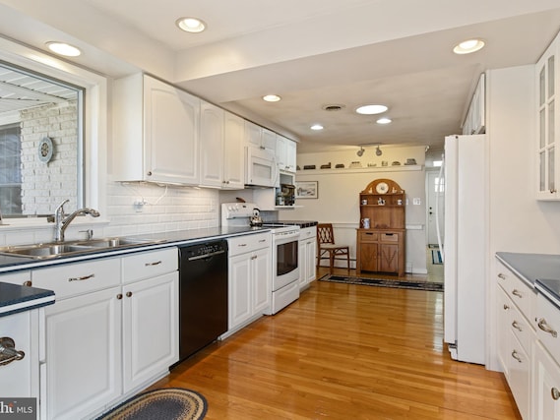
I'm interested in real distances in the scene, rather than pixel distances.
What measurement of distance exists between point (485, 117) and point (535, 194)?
65 cm

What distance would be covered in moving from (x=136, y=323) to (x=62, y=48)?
176cm

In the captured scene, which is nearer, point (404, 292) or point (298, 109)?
point (298, 109)

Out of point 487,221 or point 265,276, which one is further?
point 265,276

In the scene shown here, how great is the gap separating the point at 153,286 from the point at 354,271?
15.0ft

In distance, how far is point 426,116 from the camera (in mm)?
4134

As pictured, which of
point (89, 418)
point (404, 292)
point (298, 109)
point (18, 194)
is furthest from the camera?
point (404, 292)

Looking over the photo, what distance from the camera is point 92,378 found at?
1774 mm

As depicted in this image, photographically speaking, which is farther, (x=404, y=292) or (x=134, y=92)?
(x=404, y=292)

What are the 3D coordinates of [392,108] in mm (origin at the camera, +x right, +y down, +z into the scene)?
(1261, -1139, 3827)

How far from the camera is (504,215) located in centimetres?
246

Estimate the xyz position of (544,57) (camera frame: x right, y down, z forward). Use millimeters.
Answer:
(1678, -967, 2149)

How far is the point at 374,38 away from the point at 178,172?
1.81m

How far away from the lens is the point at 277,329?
3268mm

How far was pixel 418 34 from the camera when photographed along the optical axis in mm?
1944

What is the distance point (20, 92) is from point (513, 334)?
3357 mm

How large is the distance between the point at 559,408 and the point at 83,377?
2.05 m

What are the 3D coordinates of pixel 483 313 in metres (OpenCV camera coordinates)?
(1.52, 0.77, 2.54)

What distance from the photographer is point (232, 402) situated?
203cm

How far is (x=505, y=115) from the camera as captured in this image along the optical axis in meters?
2.43

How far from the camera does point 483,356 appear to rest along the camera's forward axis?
8.29 ft

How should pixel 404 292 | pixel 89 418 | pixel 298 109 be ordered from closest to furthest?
pixel 89 418 → pixel 298 109 → pixel 404 292

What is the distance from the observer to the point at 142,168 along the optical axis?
258 cm
